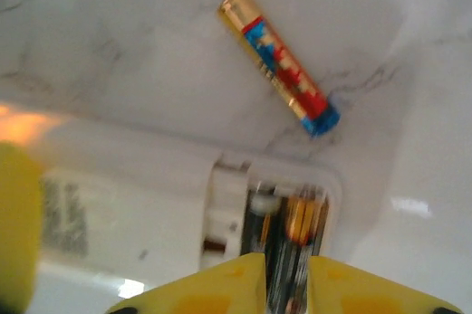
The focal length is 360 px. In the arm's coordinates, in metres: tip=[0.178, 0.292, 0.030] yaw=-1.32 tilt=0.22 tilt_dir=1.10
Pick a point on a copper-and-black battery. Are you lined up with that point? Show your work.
Copper-and-black battery: pixel (305, 214)
Spot straight below the gripper: (292, 251)
Error right in the image ≈ 0.004 m
Error up in the image ≈ 0.012 m
Image right, in the arm's axes = (cos(yaw), sin(yaw)) = (cos(-1.32), sin(-1.32)) = (0.248, -0.969)
Image up, in the arm's axes = (-sin(yaw), cos(yaw)) = (0.969, 0.248)
Move = error right · image right + error up · image up = 0.004 · (0.248, -0.969) + 0.012 · (0.969, 0.248) = (0.013, -0.001) m
New position = tip + move = (0.178, 0.292) + (0.013, -0.001) = (0.191, 0.291) m
Distance to move = √(0.013² + (-0.001)²) = 0.013 m
Lined up (within 0.02 m)? 0.013 < 0.02, so yes
